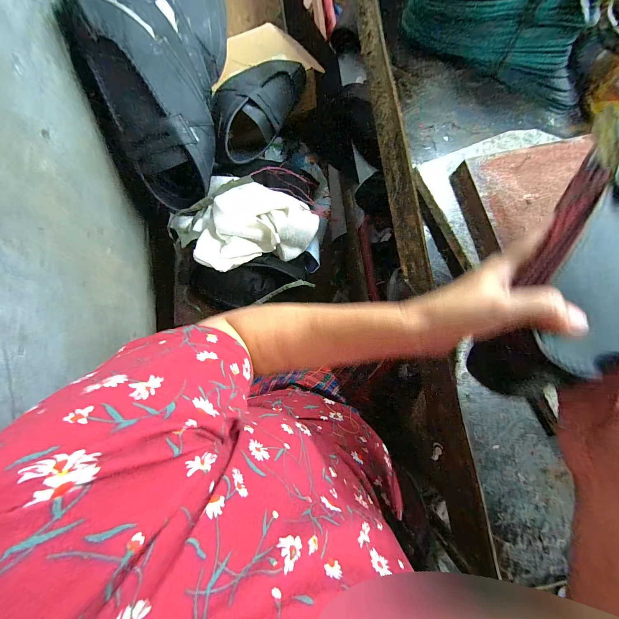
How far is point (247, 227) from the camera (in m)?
0.464
